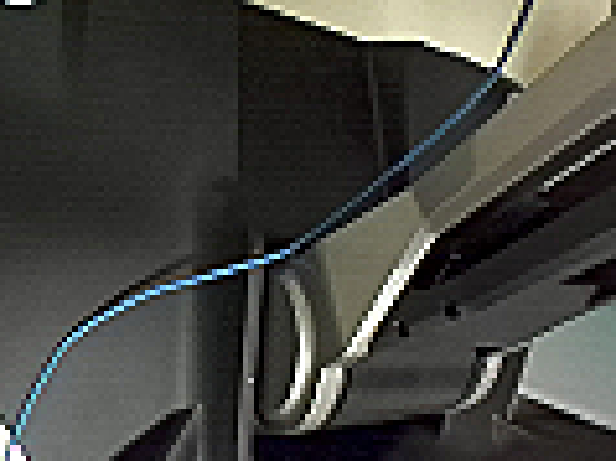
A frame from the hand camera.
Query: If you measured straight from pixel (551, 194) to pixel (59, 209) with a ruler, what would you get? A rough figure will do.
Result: About 29cm apart.
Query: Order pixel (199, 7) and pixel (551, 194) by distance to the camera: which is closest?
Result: Pixel (551, 194) is the nearer one.
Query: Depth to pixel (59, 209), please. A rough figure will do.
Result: Maybe 30cm.
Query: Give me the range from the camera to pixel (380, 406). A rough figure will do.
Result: It's roughly 33cm from the lens.
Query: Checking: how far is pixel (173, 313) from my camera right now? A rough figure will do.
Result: 33cm from the camera.
